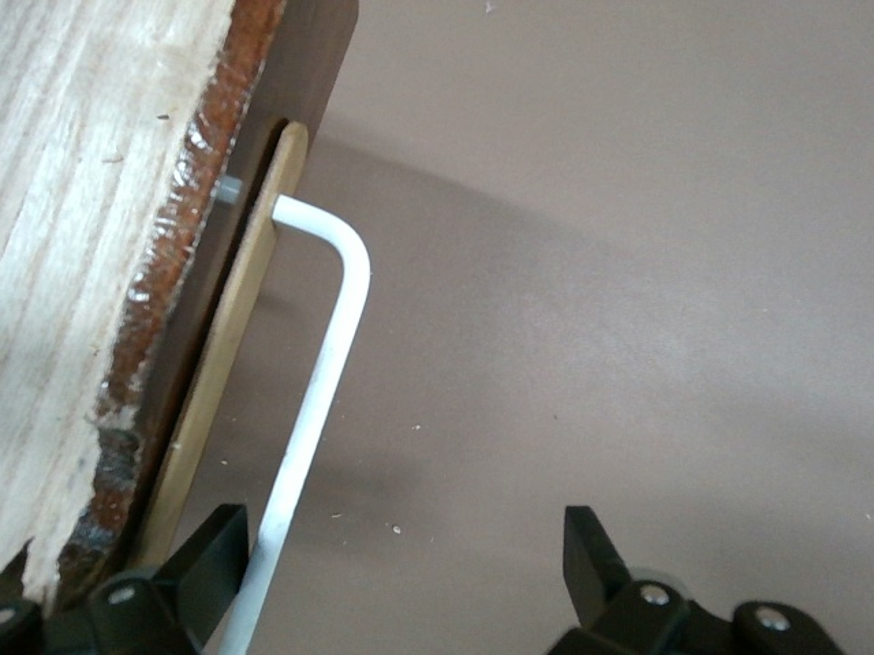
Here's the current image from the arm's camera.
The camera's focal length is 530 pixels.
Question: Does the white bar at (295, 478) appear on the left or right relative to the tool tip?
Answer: Left.

